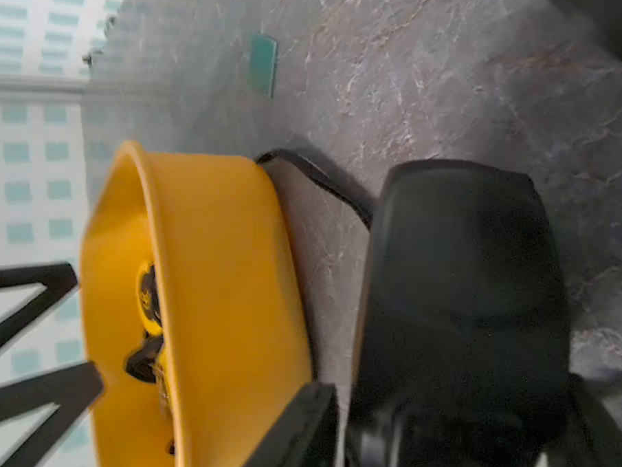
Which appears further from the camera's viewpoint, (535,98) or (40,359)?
(40,359)

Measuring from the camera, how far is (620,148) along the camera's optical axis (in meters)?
0.098

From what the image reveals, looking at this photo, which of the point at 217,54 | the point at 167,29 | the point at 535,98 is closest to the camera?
the point at 535,98

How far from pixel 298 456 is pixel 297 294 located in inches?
6.60

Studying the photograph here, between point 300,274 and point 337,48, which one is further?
point 300,274

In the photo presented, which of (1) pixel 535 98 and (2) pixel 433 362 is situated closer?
(2) pixel 433 362

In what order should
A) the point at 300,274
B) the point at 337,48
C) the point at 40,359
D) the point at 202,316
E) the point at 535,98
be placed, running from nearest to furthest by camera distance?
the point at 535,98
the point at 337,48
the point at 202,316
the point at 300,274
the point at 40,359

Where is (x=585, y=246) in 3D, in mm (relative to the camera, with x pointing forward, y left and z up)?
(111, -73, -4)

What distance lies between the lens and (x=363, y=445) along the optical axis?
0.089 metres

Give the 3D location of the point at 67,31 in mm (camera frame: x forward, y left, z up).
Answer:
(727, 326, 268)

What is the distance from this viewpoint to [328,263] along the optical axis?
23.3 cm

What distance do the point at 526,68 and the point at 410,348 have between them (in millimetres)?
83

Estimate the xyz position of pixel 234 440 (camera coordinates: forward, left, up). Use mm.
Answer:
(232, 28, -81)

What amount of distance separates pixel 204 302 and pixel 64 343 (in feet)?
2.493

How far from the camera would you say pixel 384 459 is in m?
0.087

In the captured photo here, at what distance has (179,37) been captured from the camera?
15.71 inches

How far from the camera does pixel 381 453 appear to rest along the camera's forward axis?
0.286 feet

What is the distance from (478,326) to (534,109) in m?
0.069

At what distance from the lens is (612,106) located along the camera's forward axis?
99mm

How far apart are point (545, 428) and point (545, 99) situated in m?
0.079

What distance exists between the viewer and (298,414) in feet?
0.311

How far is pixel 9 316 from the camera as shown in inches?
13.59

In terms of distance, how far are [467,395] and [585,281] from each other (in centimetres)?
5.5
